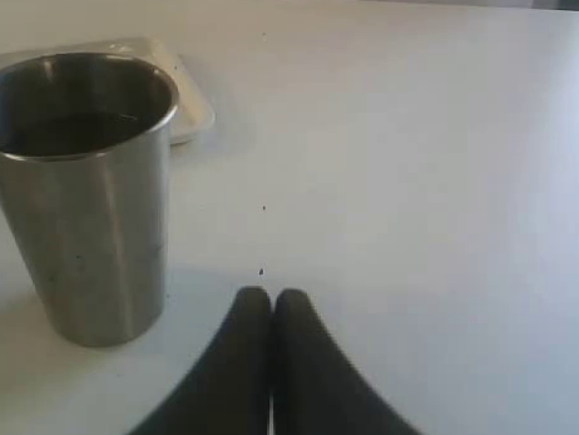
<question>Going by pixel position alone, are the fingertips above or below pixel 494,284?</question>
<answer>below</answer>
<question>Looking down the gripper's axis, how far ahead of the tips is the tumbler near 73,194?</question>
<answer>4.7 inches</answer>
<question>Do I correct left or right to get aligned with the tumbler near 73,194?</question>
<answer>left</answer>
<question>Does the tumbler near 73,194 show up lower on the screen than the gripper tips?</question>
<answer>no</answer>
